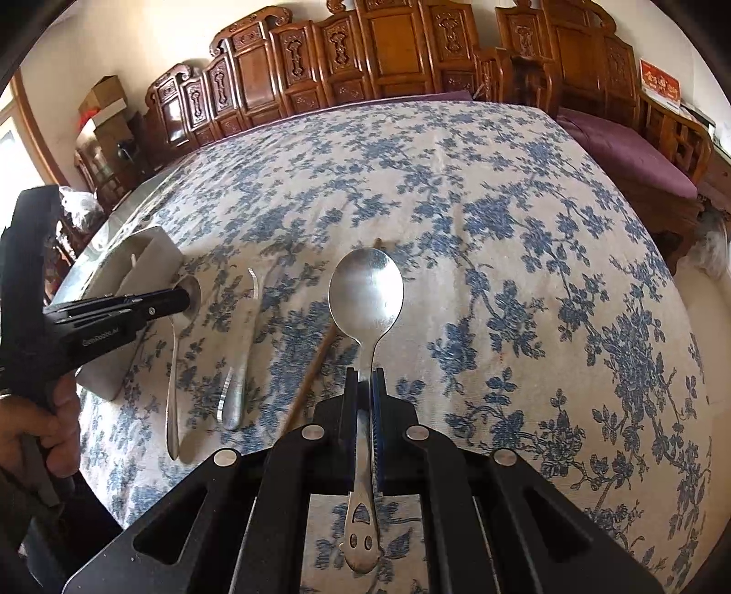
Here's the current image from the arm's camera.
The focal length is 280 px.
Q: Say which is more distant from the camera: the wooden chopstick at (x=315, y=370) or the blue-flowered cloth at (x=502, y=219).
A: The blue-flowered cloth.
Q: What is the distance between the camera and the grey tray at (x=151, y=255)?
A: 24.2 centimetres.
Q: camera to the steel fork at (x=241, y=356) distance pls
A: 19.3 centimetres.
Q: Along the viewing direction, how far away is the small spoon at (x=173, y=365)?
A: 19.9 centimetres.
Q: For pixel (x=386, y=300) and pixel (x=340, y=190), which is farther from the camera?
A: Pixel (x=340, y=190).
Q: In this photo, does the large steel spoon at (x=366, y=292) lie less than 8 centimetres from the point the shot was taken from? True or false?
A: False.
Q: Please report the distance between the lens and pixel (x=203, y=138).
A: 127.2 centimetres.
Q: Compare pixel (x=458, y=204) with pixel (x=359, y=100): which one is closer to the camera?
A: Pixel (x=458, y=204).
